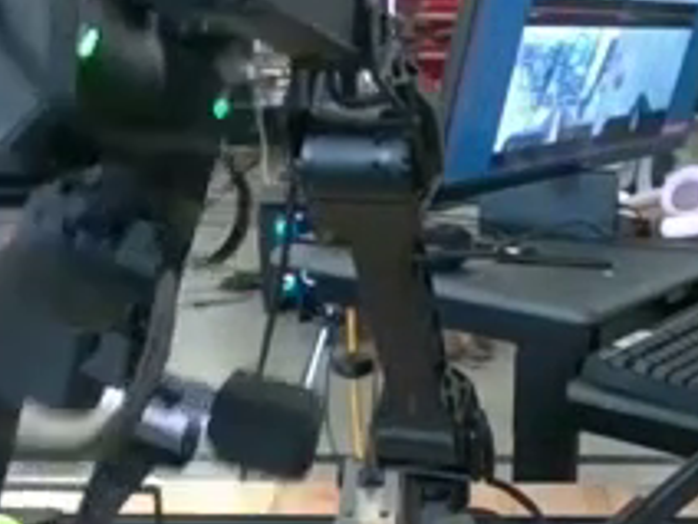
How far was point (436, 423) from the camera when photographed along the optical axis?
27.87 inches

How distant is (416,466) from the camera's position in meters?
0.723

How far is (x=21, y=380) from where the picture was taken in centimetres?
36.7

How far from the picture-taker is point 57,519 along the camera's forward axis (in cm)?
72.5

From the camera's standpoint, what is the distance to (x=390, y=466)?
2.376ft

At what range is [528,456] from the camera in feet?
3.299

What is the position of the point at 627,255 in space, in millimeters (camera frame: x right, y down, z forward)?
(310, -6, 1173)

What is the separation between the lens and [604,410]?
962mm

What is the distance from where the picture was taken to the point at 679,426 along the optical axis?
0.923 meters

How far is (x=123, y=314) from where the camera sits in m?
0.373

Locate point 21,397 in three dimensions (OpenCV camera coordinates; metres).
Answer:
(-0.111, 0.047, 0.369)
